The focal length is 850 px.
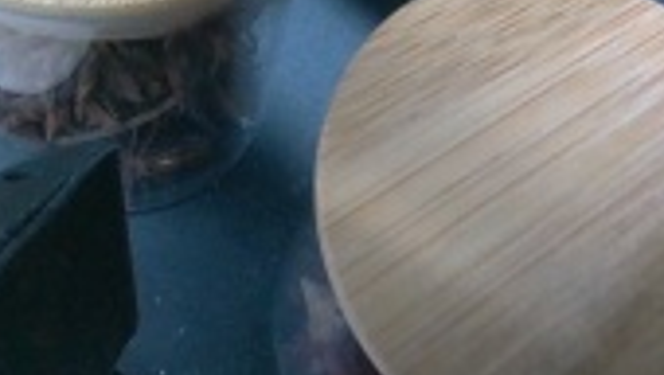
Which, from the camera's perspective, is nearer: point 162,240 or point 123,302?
point 123,302

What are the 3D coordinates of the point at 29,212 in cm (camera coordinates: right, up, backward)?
(-2.5, -0.2, -7.6)

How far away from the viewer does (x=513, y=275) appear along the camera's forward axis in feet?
0.33

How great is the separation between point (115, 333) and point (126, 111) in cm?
6.1

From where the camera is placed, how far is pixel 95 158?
0.278ft

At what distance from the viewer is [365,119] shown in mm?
103

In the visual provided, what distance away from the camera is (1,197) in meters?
0.08

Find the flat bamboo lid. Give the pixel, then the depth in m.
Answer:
(564, 216), 0.103 m

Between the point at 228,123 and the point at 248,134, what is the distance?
0.01 metres

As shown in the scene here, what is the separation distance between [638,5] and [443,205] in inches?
1.73

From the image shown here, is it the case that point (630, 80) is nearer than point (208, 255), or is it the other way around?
point (630, 80)

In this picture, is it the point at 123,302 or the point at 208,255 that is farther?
the point at 208,255

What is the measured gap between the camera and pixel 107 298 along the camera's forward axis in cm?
8.8

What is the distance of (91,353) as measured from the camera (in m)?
0.09

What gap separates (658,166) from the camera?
0.11 m

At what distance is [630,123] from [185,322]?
0.338 ft

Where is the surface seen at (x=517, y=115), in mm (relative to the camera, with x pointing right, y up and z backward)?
(24, 9, -107)

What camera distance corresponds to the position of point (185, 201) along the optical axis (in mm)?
185
